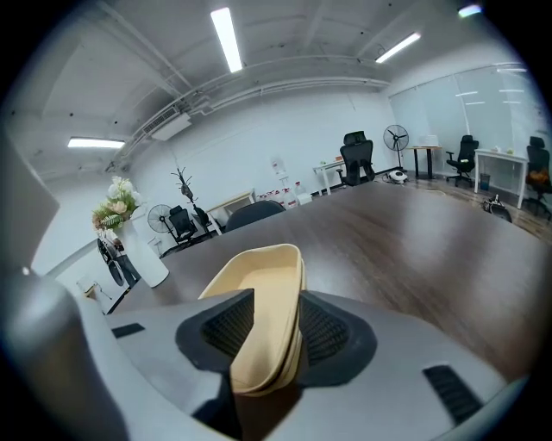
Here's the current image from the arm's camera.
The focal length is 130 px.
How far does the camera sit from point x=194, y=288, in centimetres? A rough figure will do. 26
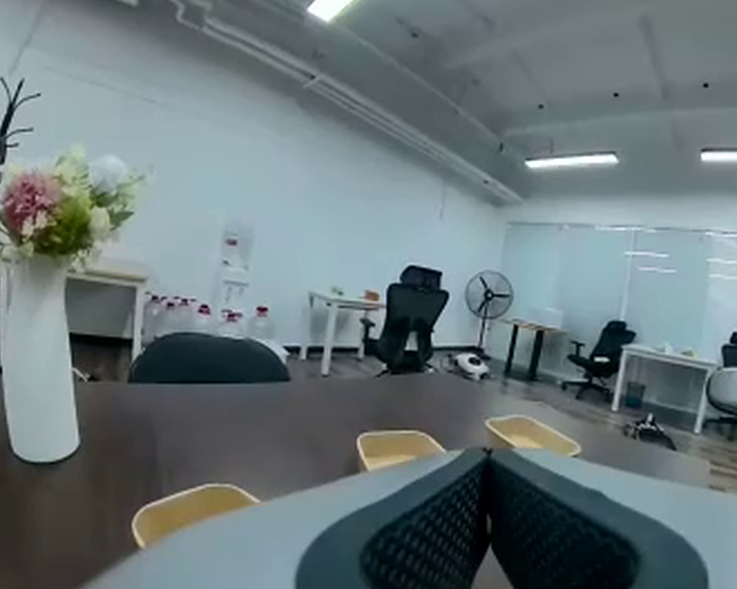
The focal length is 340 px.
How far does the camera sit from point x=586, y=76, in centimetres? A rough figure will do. 277
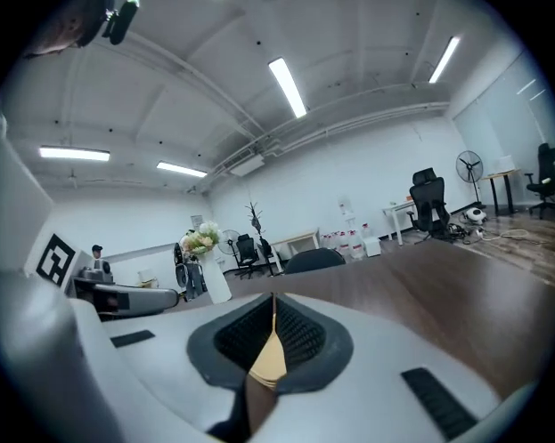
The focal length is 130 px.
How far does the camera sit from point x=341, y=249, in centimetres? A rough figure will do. 263
